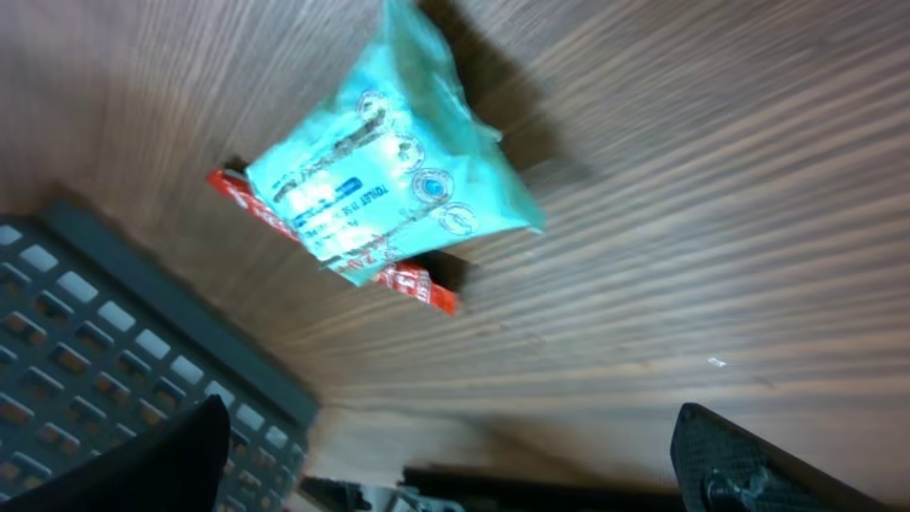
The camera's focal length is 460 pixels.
> Find the displacement vector from the gripper fingertips to the green packet, in centimetres, with components along the camera axes, x forward, y right, z up.
(6.8, -2.2, 6.1)
